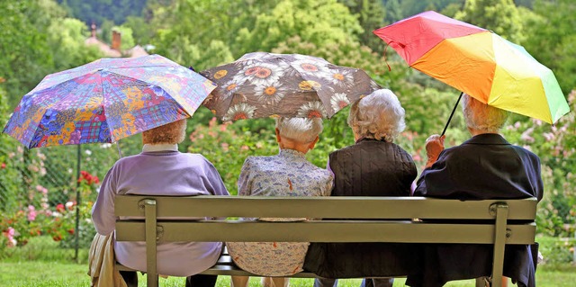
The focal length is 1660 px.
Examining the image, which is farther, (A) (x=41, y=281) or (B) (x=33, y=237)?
(B) (x=33, y=237)

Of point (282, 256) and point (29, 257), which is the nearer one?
point (282, 256)

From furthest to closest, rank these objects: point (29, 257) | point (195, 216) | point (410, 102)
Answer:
point (410, 102) > point (29, 257) > point (195, 216)

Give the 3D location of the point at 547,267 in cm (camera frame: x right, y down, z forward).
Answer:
(240, 115, 1534)

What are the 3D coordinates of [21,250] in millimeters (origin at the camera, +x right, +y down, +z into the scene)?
(-2485, 997, 15469)

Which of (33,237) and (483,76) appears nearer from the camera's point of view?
(483,76)

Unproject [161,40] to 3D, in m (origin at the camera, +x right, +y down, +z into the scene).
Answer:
(-3.18, -2.58, 41.78)

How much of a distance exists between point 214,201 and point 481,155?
3.44 feet

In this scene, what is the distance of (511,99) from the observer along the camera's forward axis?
19.6 ft

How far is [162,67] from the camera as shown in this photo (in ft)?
21.1

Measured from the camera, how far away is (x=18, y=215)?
1559 cm

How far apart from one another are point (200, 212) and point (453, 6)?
130ft

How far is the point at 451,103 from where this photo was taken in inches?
1320

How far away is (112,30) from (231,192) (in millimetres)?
35272

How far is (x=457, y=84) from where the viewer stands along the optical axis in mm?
6012

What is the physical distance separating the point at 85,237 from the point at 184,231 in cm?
1044

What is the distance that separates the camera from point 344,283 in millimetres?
10359

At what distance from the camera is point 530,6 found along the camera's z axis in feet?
161

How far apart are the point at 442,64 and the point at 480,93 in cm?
29

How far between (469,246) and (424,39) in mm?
828

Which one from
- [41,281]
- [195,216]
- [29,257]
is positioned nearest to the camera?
[195,216]

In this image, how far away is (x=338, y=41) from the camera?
32.7 metres

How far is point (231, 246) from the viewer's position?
6.45m
